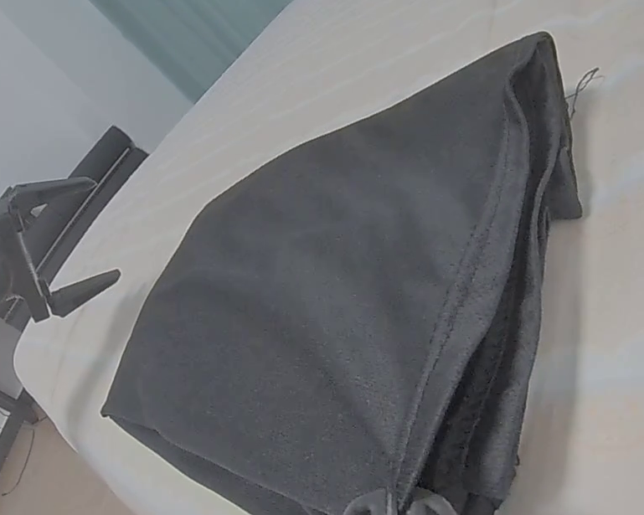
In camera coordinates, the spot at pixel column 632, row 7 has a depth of 19.5 centimetres.
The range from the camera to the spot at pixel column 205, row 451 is 17.2 centimetres.
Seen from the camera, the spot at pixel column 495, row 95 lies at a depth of 17.1 centimetres.
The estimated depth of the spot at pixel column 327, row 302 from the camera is 17.4 centimetres.
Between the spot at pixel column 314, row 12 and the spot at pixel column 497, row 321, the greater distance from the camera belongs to the spot at pixel column 314, row 12.
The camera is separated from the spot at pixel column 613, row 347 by 10.7 centimetres.
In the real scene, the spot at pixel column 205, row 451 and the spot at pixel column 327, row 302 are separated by 8.1 centimetres, point to point.
